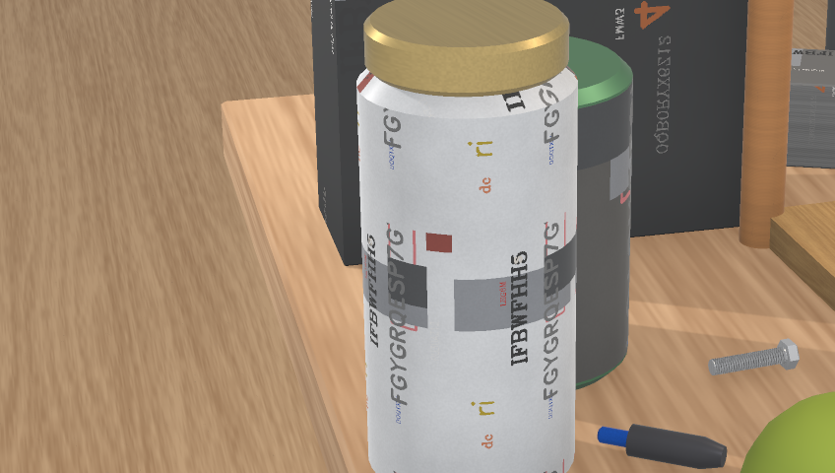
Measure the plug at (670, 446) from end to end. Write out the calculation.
Actual size ≈ 4.3 cm
Edges: (598, 434), (726, 457)
Size in pixels = √((726 - 598)² + (457 - 434)²) = 130 px
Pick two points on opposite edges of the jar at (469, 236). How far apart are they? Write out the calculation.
Actual size ≈ 6.5 cm
Edges: (361, 236), (576, 236)
Size in pixels = 576 - 361 = 215 px
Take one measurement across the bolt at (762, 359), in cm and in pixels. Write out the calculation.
Actual size ≈ 3.3 cm
Edges: (709, 370), (797, 352)
Size in pixels = √((797 - 709)² + (370 - 352)²) = 90 px
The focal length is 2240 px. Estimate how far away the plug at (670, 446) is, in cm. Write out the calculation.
Distance from the camera = focal length × actual size / size in pixels = 2240 × 4.3 / 130 = 74.1 cm
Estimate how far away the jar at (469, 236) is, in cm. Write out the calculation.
Distance from the camera = focal length × actual size / size in pixels = 2240 × 6.5 / 215 = 67.7 cm
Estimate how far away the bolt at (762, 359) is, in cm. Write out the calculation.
Distance from the camera = focal length × actual size / size in pixels = 2240 × 3.3 / 90 = 82.1 cm
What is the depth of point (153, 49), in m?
3.919
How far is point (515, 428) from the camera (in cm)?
68.6
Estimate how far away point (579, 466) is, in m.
0.726
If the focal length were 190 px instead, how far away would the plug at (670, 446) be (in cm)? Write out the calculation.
Distance from the camera = focal length × actual size / size in pixels = 190 × 4.3 / 130 = 6.3 cm
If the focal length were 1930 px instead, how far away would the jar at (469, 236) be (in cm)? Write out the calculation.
Distance from the camera = focal length × actual size / size in pixels = 1930 × 6.5 / 215 = 58.3 cm
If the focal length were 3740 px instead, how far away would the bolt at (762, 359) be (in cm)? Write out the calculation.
Distance from the camera = focal length × actual size / size in pixels = 3740 × 3.3 / 90 = 137.1 cm
